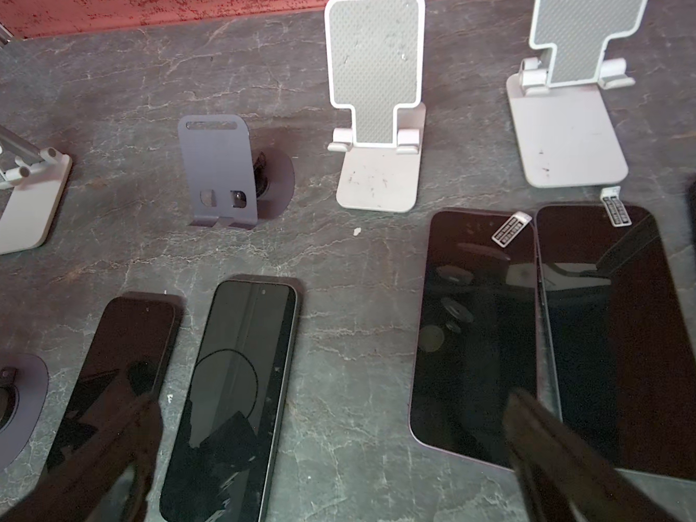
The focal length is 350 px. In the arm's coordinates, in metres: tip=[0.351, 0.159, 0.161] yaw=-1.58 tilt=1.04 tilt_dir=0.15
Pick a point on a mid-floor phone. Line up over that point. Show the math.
Mid-floor phone: pixel (233, 396)
Spot straight below the gripper: (389, 436)
Offset right in the image ≈ -0.103 m
Offset up in the image ≈ 0.021 m
Image right, in the arm's axes = (cos(yaw), sin(yaw)) = (cos(-1.58), sin(-1.58)) = (-0.009, -1.000)
Image up, in the arm's axes = (-sin(yaw), cos(yaw)) = (1.000, -0.009)
Move = offset right · image right + offset up · image up = -0.103 · (-0.009, -1.000) + 0.021 · (1.000, -0.009) = (0.022, 0.103) m
Target = tip + move = (0.351, 0.159) + (0.022, 0.103) = (0.373, 0.262) m
Length of the move = √(0.022² + 0.103²) = 0.105 m
Lined up before the move (within 0.02 m)? 0.105 ≥ 0.02, so no
